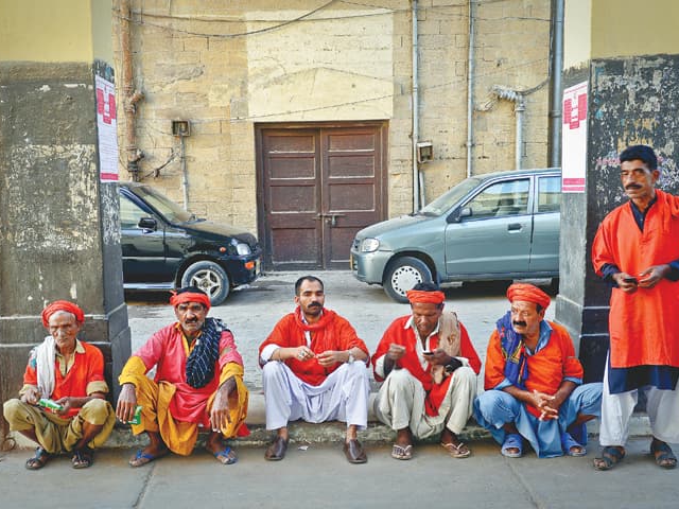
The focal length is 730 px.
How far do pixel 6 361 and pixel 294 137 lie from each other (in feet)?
26.2

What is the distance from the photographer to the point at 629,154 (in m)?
4.03

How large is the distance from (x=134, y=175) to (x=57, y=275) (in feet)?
24.7

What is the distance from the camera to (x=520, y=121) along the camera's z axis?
11925 millimetres

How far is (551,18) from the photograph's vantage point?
1183 cm

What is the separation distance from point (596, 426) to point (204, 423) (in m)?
2.49

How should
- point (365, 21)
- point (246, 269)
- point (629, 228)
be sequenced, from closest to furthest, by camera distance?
point (629, 228)
point (246, 269)
point (365, 21)

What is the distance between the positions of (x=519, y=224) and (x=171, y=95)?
19.5ft

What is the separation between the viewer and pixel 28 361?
179 inches

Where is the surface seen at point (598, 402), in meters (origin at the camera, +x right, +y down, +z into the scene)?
(1.51, 0.86, 4.31)

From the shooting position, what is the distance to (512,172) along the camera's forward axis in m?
9.43

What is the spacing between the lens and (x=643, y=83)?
465cm

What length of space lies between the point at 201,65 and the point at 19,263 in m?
7.74

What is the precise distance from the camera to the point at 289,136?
471 inches

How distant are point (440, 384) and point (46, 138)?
2874 mm

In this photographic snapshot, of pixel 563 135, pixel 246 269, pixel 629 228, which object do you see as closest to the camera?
pixel 629 228

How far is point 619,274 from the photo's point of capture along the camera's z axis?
13.2 feet

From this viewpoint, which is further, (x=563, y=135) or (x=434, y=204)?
(x=434, y=204)

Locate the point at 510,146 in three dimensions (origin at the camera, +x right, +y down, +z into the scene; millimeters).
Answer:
(2795, -1759, 12038)

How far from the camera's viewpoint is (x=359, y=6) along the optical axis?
11611 millimetres

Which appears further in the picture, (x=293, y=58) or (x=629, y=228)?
(x=293, y=58)

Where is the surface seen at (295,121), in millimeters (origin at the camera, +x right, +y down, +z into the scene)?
(-709, -2141, 11733)
